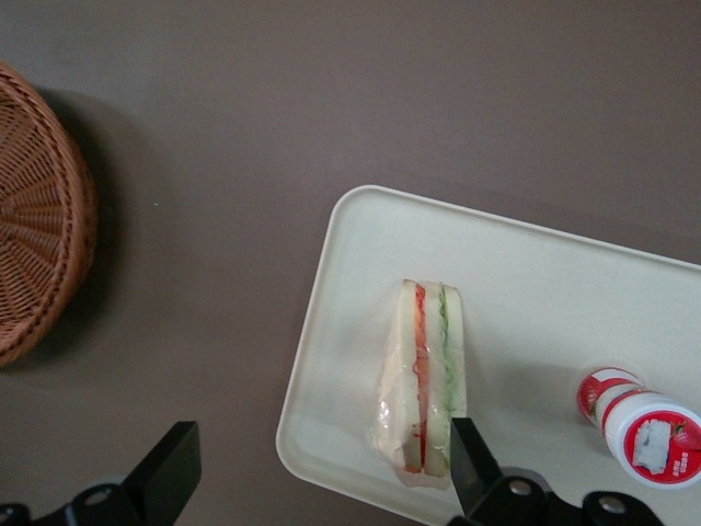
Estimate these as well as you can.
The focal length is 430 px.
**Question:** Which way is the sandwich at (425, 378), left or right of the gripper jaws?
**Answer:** right

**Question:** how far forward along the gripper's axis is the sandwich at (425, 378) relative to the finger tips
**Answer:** 12.1 cm

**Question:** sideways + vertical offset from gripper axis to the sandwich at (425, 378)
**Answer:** right 6.2 cm, down 4.3 cm

